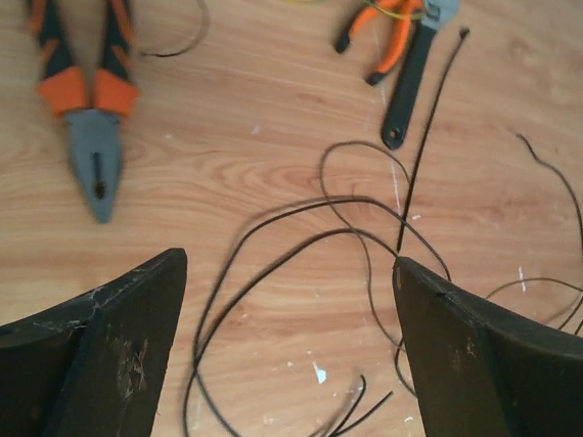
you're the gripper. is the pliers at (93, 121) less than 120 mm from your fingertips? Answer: No.
